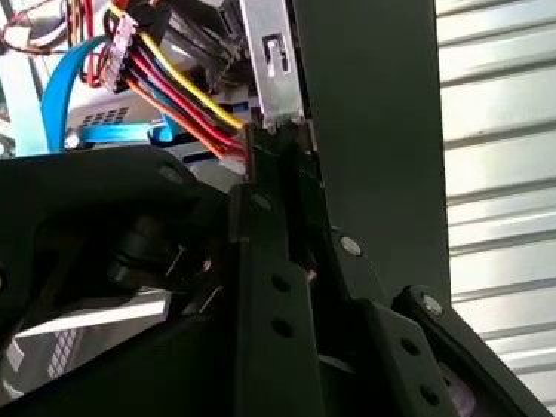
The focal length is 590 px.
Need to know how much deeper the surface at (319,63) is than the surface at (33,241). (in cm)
About 7.7 cm.
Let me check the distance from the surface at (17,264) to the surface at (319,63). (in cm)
About 10.7 cm.
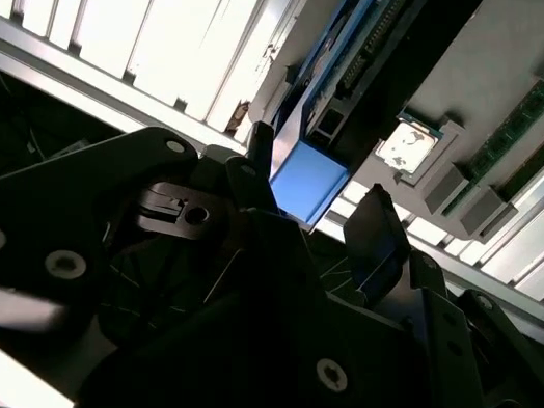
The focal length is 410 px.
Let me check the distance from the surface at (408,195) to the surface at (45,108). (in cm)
About 118.3 cm.
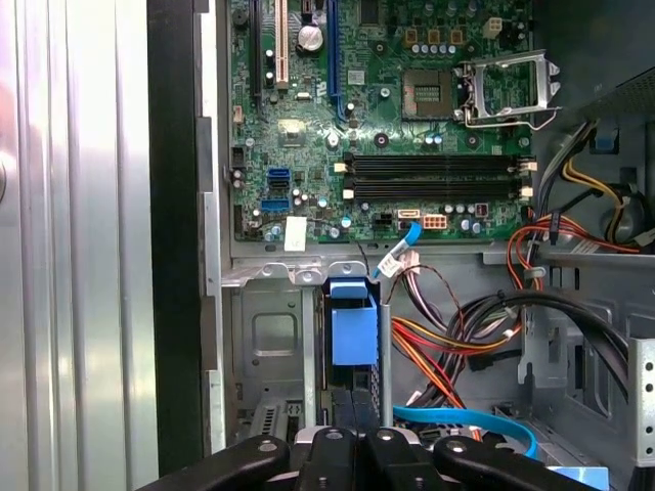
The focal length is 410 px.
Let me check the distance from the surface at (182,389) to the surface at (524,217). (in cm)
About 29.1 cm.
